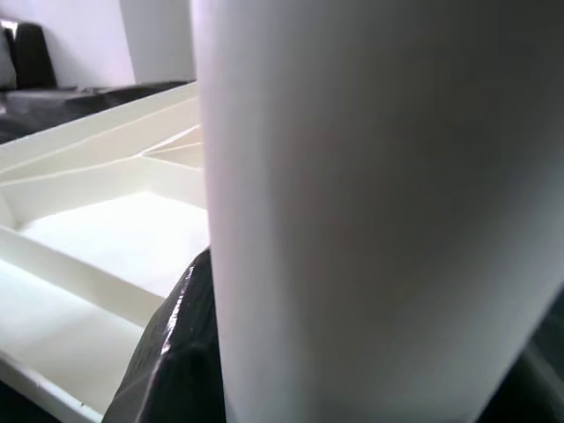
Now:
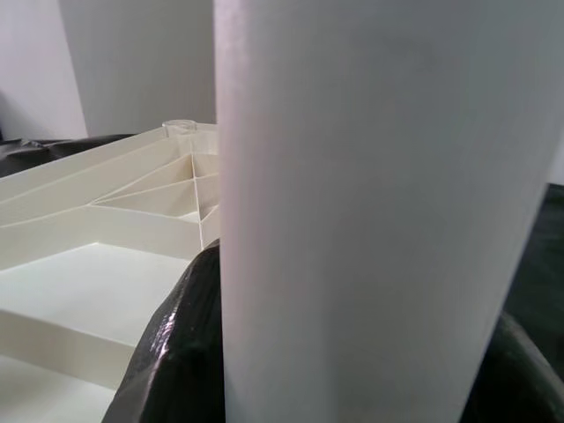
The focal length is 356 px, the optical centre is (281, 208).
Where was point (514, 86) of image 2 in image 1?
out of view
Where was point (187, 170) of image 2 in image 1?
hidden
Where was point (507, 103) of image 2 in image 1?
out of view
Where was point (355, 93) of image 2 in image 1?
out of view
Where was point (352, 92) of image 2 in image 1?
out of view
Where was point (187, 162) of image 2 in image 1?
hidden
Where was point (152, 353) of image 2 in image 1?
on the gripper
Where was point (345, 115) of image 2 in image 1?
out of view
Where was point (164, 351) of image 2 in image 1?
on the gripper
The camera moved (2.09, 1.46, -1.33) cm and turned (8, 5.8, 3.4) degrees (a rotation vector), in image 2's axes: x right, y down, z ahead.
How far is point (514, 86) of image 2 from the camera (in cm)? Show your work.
In image 1: out of view, so can't triangulate
Depth ≈ 4.3 cm
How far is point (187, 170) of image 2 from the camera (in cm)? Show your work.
In image 1: hidden, so can't triangulate
Depth ≈ 39.8 cm
